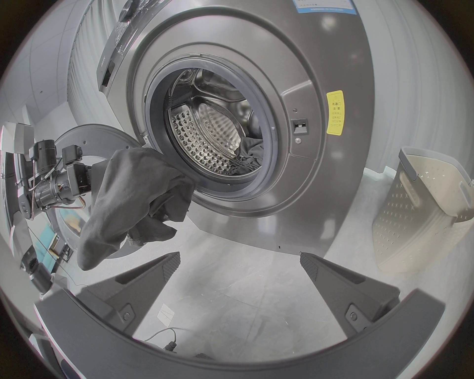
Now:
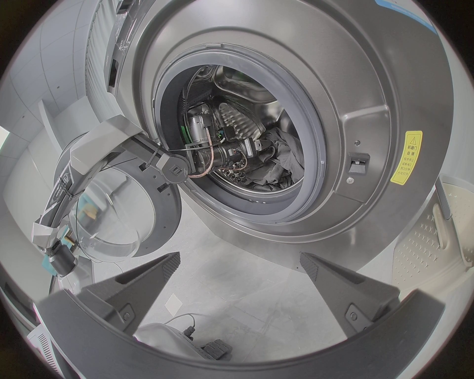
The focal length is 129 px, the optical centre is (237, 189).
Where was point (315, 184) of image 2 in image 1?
[273, 148]
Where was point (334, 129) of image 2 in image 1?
[277, 103]
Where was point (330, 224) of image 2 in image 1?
[294, 186]
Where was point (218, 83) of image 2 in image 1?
[198, 85]
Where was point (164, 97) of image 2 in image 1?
[154, 94]
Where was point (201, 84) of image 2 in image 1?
[182, 87]
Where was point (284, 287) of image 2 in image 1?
[270, 270]
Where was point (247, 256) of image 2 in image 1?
[232, 245]
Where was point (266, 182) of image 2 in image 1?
[242, 166]
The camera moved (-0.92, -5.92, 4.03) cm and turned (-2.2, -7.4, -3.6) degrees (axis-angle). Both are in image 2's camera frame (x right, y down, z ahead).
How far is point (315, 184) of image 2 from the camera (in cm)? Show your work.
Same point in image 1: (273, 148)
Lens distortion: too large to triangulate
Estimated depth ≈ 13.6 cm
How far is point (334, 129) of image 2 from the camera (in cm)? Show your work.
Same point in image 1: (277, 103)
Lens distortion: too large to triangulate
Estimated depth ≈ 9.0 cm
